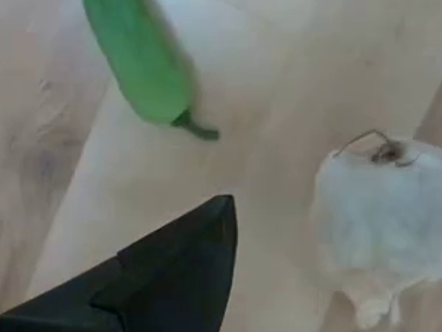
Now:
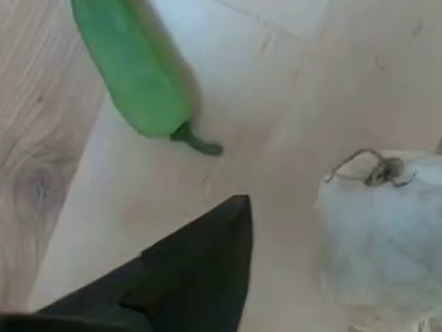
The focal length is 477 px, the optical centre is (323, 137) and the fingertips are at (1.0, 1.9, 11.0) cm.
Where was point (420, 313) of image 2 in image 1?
[408, 279]
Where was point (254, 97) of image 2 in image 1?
[249, 87]
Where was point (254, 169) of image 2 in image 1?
[249, 153]
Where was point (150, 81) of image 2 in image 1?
[155, 72]
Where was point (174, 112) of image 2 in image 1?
[176, 100]
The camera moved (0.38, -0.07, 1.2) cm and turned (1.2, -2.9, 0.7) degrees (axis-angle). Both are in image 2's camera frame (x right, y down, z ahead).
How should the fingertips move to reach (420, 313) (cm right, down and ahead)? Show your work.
In image 1: (408, 279)
Lens distortion: small
Corrected for the turn = (408, 279) rotated by (-1.2, 2.9, -0.7) degrees = (436, 290)
Disparity in y = 290 − 313 = -23 px
Pixels from centre = 290 − 137 = 153 px
Depth = (focal length × move down − pixels from centre × move ahead) / disparity = (477 × (-0.07) − 153 × 1.2) / (-23) = (-33.39 − 183.6) / (-23) = -216.99 / (-23) = 9.4 cm
Right of the camera = (x − centre x) × depth / focal length = (420 − 323) × 9.4 / 477 = 1.9 cm
Down from the camera = (y − centre y) × depth / focal length = (313 − 137) × 9.4 / 477 = 3.5 cm
From the fingertips = (right, down, depth) − fingertips = (1.9, 3.5, 9.4) − (1.0, 1.9, 11.0) = (0.9, 1.6, -1.6) cm
Is that point where the fingertips would close? yes
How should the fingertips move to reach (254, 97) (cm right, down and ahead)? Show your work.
In image 1: (249, 87)
Lens distortion: small
Corrected for the turn = (249, 87) rotated by (-1.2, 2.9, -0.7) degrees = (273, 98)
Disparity in x = 273 − 254 = 19 px
Pixels from centre = 273 − 323 = -50 px
Depth = (focal length × move right − pixels from centre × move ahead) / disparity = (477 × 0.38 − (-50) × 1.2) / 19 = (181.26 − (-60)) / 19 = 241.26 / 19 = 12.7 cm
Right of the camera = (x − centre x) × depth / focal length = (254 − 323) × 12.7 / 477 = -1.8 cm
Down from the camera = (y − centre y) × depth / focal length = (97 − 137) × 12.7 / 477 = -1.1 cm
From the fingertips = (right, down, depth) − fingertips = (-1.8, -1.1, 12.7) − (1.0, 1.9, 11.0) = (-2.8, -3.0, 1.7) cm
Is that point where the fingertips would close? no
